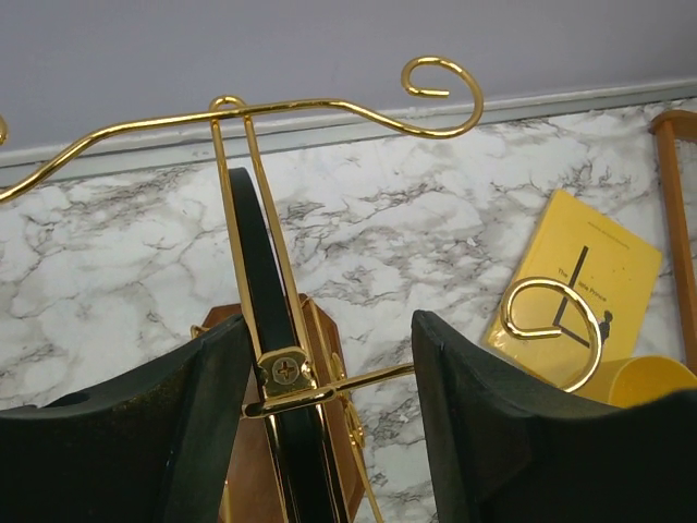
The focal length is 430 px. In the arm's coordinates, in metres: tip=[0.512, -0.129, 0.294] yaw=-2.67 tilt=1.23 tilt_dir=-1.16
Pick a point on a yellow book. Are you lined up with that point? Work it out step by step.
Yellow book: at (579, 247)
Where the gripper would land if it went straight down: (293, 385)
Offset right in the image ≈ 0.317 m
Offset up in the image ≈ 0.153 m
Image right, in the arm's axes = (cos(yaw), sin(yaw)) = (cos(-2.67), sin(-2.67)) = (-0.891, -0.454)
Image up, in the arm's axes = (-sin(yaw), cos(yaw)) = (0.454, -0.891)
Move = offset right × image right + offset up × image up = 0.317 × (-0.891, -0.454) + 0.153 × (0.454, -0.891) = (-0.213, -0.280) m
New position = tip + move = (0.512, -0.129) + (-0.213, -0.280) = (0.299, -0.409) m
Distance to move = √((-0.213)² + (-0.280)²) = 0.352 m
Lined up (within 0.02 m)? 0.352 ≥ 0.02, so no
